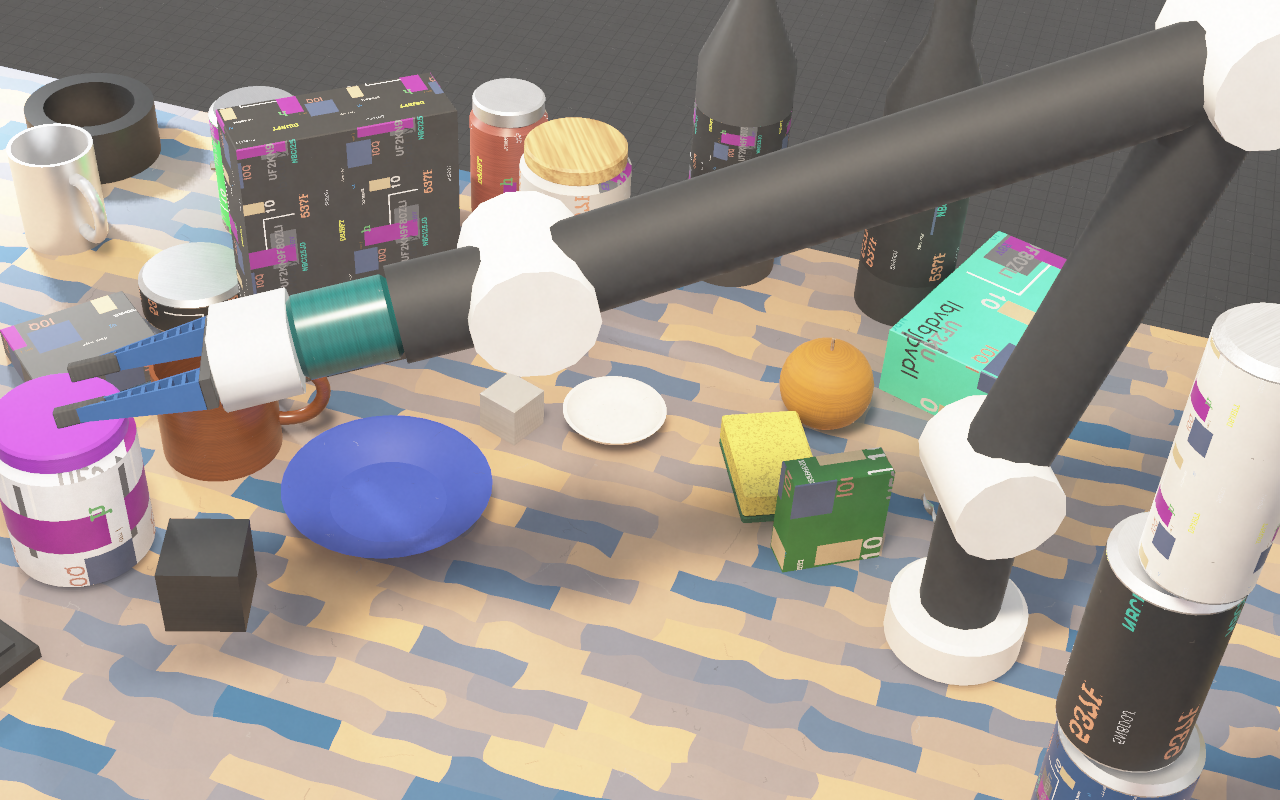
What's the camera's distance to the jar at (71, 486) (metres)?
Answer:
1.017
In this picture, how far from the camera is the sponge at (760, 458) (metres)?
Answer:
1.165
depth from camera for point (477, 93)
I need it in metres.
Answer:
1.356
